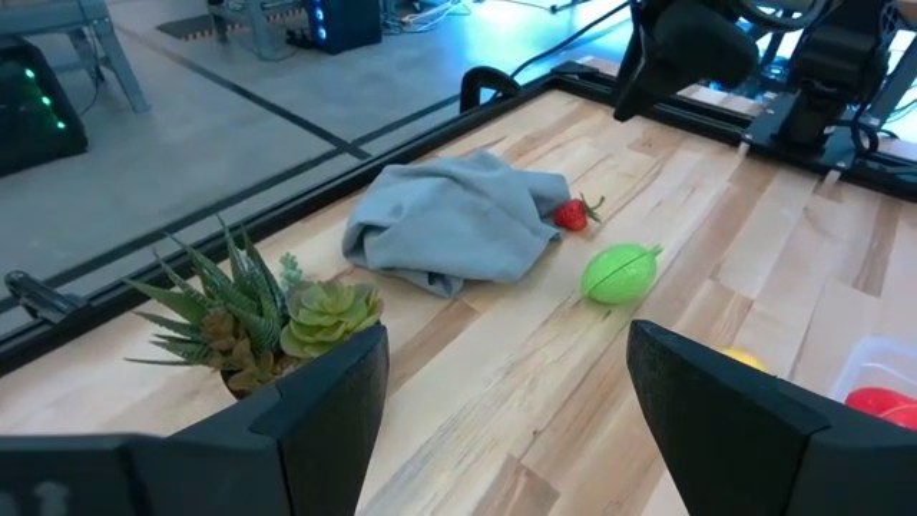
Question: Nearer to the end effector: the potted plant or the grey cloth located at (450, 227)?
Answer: the potted plant

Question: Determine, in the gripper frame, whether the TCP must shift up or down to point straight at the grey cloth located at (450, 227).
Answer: down

